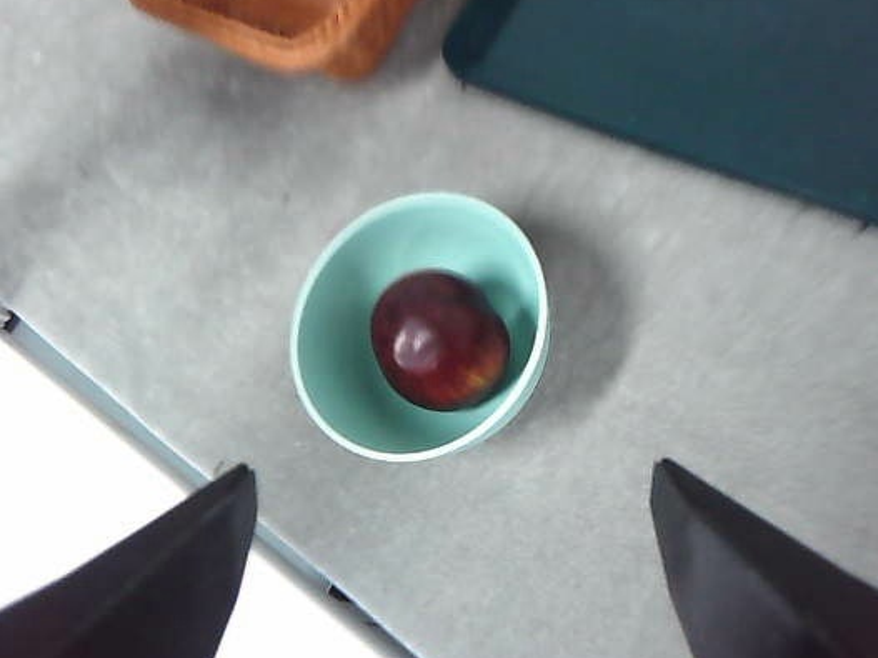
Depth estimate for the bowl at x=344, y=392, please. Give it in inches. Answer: 14 in.
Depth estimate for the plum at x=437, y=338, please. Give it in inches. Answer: 12 in.
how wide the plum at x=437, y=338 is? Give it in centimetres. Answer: 5 cm.
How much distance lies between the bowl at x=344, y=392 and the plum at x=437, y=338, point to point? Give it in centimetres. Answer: 7 cm.
